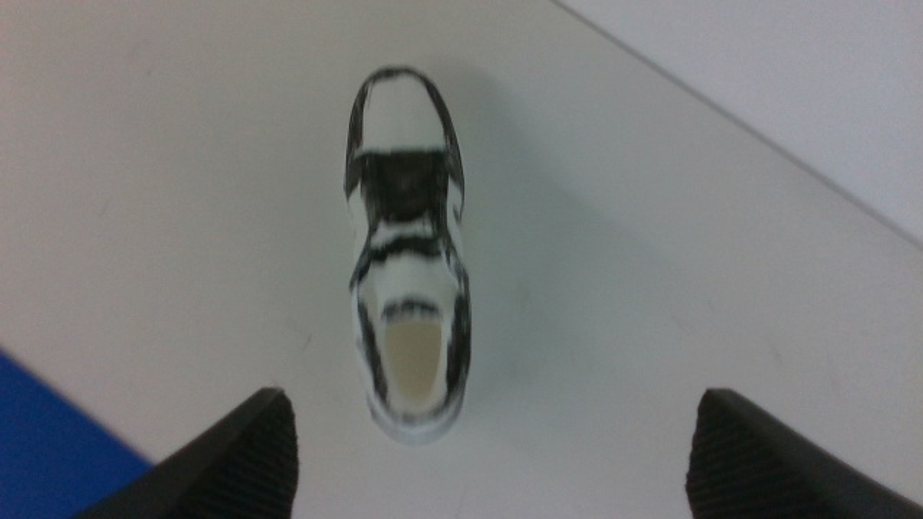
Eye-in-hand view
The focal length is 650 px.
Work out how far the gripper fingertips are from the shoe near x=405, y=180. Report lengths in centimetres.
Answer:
16.0 centimetres.
